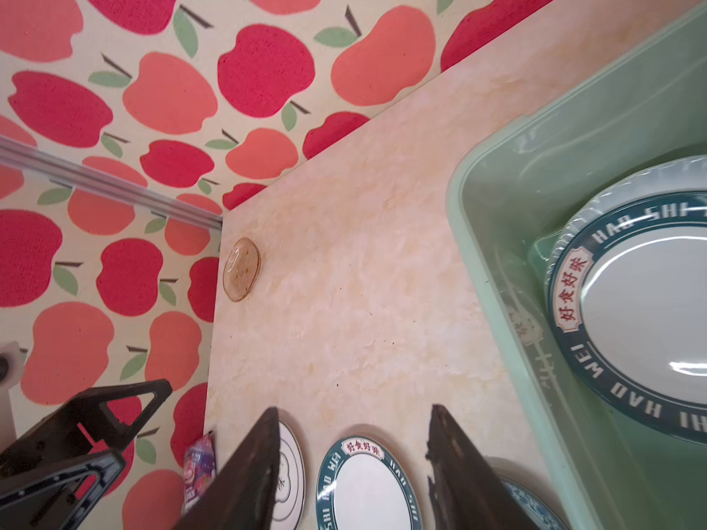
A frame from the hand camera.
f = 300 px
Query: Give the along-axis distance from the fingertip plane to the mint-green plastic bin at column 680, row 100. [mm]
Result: That'd be 180 mm.
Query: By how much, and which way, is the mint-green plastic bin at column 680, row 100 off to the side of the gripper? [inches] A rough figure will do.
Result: 9 in to the right, roughly.
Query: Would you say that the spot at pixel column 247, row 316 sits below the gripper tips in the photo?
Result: No.
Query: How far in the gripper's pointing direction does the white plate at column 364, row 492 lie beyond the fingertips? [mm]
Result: Estimated 178 mm.
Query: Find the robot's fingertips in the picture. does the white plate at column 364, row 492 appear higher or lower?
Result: In the picture, the white plate at column 364, row 492 appears lower than the robot's fingertips.
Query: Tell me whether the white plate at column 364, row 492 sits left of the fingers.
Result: no
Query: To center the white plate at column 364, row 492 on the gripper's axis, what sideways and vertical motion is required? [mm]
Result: Move 20 mm to the right and 383 mm down.
